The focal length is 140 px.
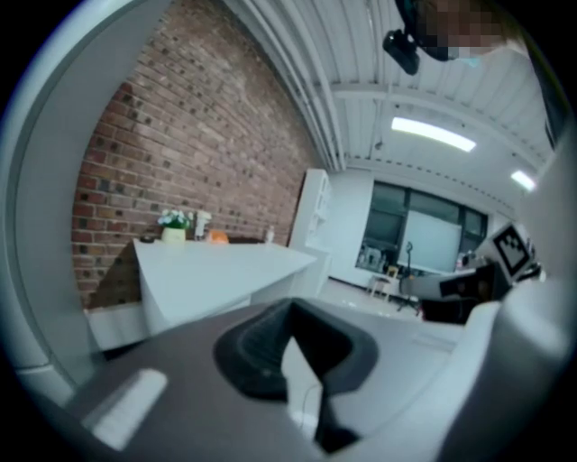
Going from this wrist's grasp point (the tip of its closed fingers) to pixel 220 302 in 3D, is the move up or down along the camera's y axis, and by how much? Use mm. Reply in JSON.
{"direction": "down", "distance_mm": 131}

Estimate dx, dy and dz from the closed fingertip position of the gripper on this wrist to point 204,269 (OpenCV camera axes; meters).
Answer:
(-0.328, 0.087, 0.343)

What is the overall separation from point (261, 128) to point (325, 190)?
1436 mm

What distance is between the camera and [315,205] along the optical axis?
1.856 m

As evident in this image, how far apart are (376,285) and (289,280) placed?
233.5 cm

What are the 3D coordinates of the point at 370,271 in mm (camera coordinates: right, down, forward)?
(1798, 870, 2696)

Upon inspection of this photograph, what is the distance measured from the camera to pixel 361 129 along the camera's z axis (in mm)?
1825

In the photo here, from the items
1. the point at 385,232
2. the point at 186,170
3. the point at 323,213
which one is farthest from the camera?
the point at 385,232

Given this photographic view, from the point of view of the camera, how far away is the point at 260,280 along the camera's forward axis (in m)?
0.509

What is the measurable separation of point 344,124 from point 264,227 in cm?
218.1

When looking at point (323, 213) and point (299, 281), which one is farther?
point (323, 213)

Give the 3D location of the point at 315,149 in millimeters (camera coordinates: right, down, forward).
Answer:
(450, -1444, 2125)

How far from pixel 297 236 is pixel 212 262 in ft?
4.800

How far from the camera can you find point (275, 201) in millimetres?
1499

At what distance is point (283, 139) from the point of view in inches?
51.49

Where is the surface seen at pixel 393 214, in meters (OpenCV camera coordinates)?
(2.381, -0.408, 2.639)

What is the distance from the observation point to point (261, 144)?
1.071 m

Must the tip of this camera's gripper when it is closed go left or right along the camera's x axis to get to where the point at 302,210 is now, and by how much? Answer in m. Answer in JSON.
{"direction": "right", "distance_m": 0.182}

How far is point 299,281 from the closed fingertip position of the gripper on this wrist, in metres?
1.223

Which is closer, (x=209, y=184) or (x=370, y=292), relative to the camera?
(x=209, y=184)

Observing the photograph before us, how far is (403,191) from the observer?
2.609 m

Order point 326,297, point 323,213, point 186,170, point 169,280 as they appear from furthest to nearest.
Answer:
point 323,213 > point 326,297 > point 186,170 > point 169,280

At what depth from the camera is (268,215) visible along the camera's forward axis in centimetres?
144.7

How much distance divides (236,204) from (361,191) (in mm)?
2692

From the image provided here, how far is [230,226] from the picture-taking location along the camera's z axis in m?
1.021

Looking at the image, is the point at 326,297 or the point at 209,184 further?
the point at 326,297

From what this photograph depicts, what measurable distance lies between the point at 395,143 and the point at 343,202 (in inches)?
61.44
